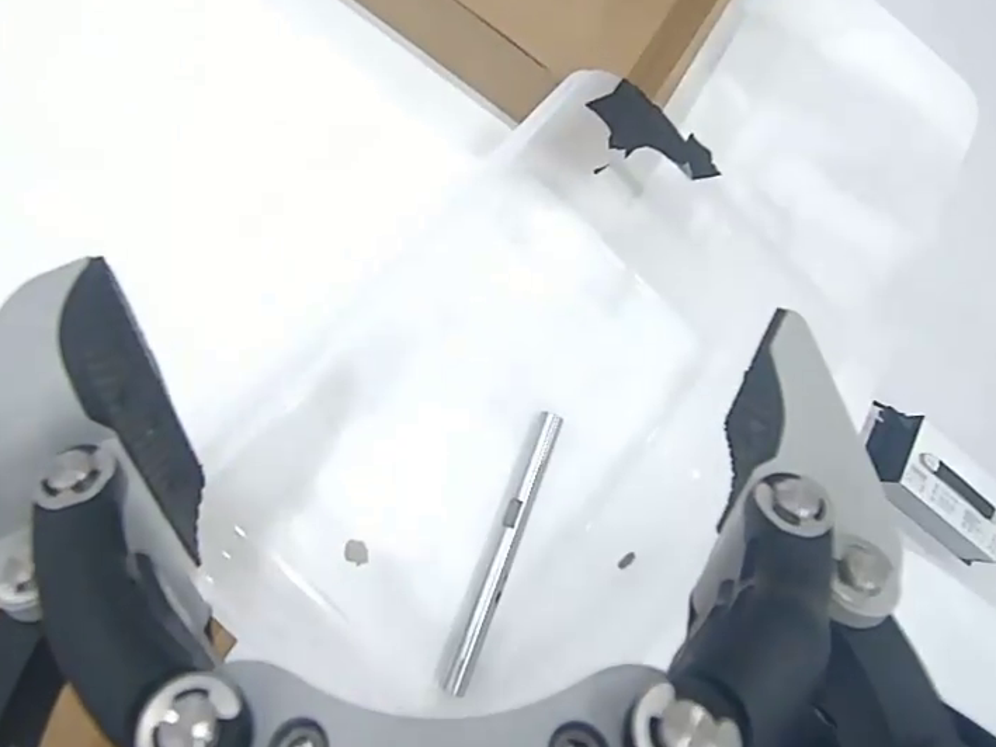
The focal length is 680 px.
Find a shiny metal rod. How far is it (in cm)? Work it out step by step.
Location: (478, 614)
Edge pixels: (448, 692), (550, 411)
Size in the image = √((550 - 448)² + (692 - 411)²) = 299 px
Physical size ≈ 15.8 cm
Depth = focal length · physical size / size in the image = 680 · 15.8 / 299 = 35.9 cm
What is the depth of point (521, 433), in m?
0.390
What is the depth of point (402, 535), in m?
0.360
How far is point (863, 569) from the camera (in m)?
0.082
